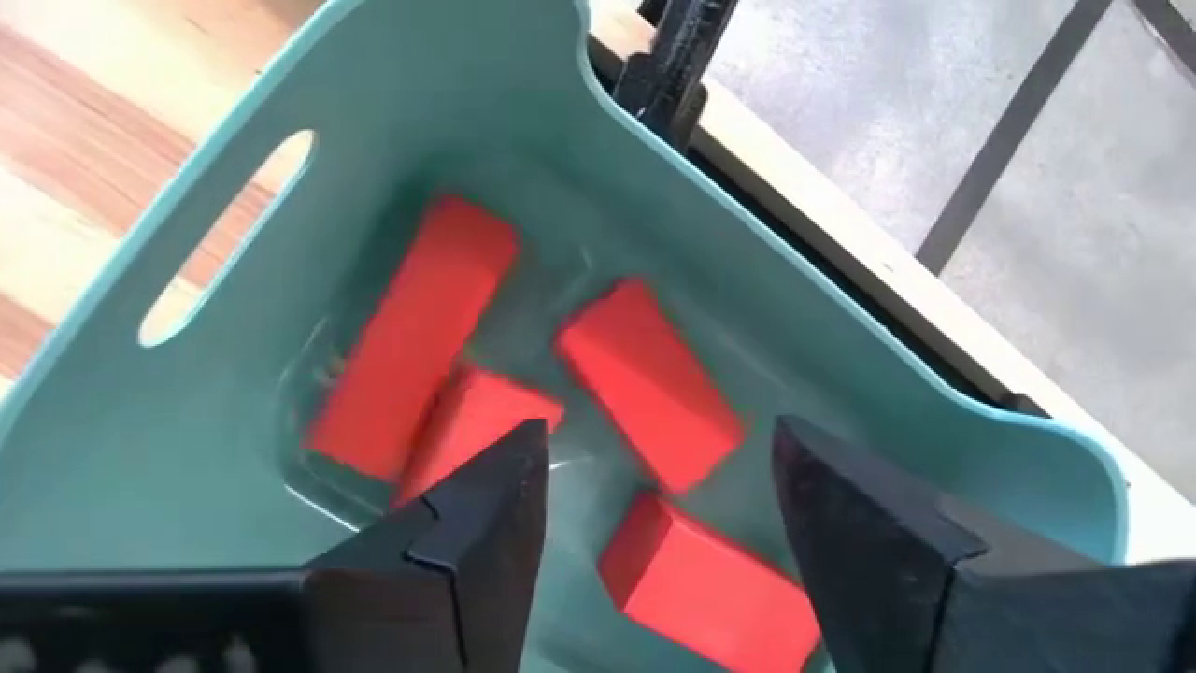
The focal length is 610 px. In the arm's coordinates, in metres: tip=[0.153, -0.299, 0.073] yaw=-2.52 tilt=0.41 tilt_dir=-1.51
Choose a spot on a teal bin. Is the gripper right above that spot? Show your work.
Teal bin: at (163, 475)
Going straight down, the gripper lands at: (594, 399)
Offset right in the image ≈ -0.100 m
Offset up in the image ≈ -0.012 m
Image right, in the arm's axes = (cos(yaw), sin(yaw)) = (cos(-2.52), sin(-2.52)) = (-0.813, -0.582)
Image up, in the arm's axes = (-sin(yaw), cos(yaw)) = (0.582, -0.813)
Move = offset right × image right + offset up × image up = -0.100 × (-0.813, -0.582) + (-0.012) × (0.582, -0.813) = (0.074, 0.068) m
Goal = tip + move = (0.153, -0.299) + (0.074, 0.068) = (0.227, -0.231) m
Length of the move = √(0.074² + 0.068²) = 0.100 m
Lined up (within 0.02 m)? 0.100 ≥ 0.02, so no
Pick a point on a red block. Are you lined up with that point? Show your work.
Red block: at (458, 260)
Going straight down, the gripper lands at: (594, 399)
Offset right in the image ≈ -0.038 m
Offset up in the image ≈ 0.038 m
Image right, in the arm's axes = (cos(yaw), sin(yaw)) = (cos(-2.52), sin(-2.52)) = (-0.813, -0.582)
Image up, in the arm's axes = (-sin(yaw), cos(yaw)) = (0.582, -0.813)
Move = offset right × image right + offset up × image up = -0.038 × (-0.813, -0.582) + 0.038 × (0.582, -0.813) = (0.053, -0.009) m
Goal = tip + move = (0.153, -0.299) + (0.053, -0.009) = (0.206, -0.308) m
Length of the move = √(0.053² + (-0.009)²) = 0.054 m
Lined up (within 0.02 m)? 0.054 ≥ 0.02, so no
